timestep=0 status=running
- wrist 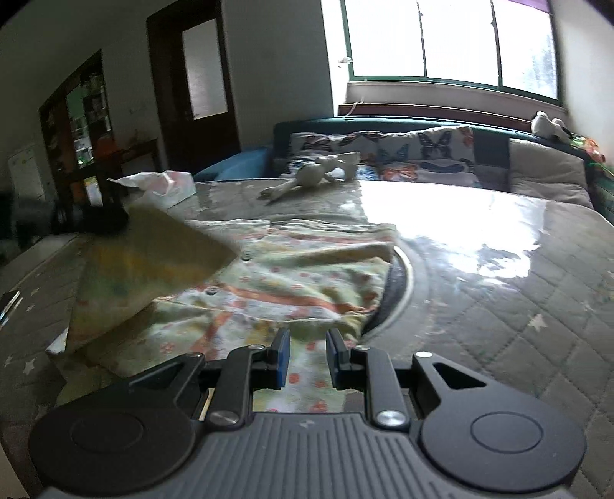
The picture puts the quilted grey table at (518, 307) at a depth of 21 cm.
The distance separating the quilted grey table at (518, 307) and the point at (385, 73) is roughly 258 cm.
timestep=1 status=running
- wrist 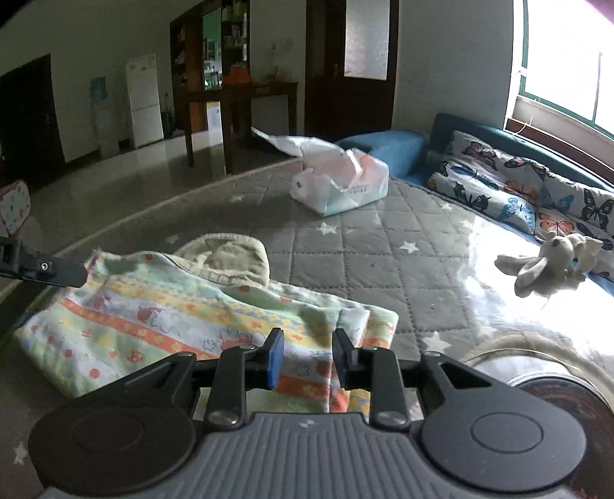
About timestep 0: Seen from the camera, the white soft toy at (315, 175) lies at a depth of 54 cm.
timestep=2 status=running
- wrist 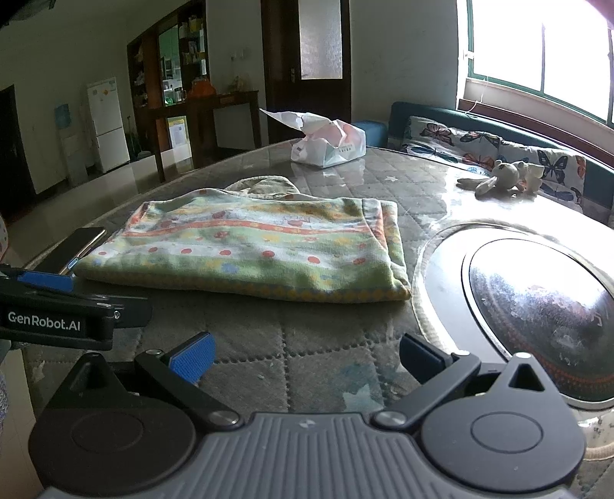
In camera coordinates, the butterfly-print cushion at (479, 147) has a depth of 130 cm.
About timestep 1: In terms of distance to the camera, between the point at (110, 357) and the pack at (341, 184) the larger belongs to the pack at (341, 184).
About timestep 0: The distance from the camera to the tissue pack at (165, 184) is 55 cm.
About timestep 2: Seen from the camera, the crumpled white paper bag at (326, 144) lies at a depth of 44 cm.
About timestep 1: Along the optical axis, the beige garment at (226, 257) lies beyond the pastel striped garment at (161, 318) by 7 cm.
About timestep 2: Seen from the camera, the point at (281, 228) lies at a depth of 26 cm.
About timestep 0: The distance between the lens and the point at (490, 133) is 133 cm.
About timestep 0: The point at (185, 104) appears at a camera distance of 228 cm.
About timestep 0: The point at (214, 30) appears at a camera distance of 177 cm.
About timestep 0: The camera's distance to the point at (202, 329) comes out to 22 cm.
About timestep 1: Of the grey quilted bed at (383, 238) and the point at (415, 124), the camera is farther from the point at (415, 124).
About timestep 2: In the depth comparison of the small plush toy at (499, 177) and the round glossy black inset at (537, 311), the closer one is the round glossy black inset.
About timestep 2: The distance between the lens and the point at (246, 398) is 15 cm.
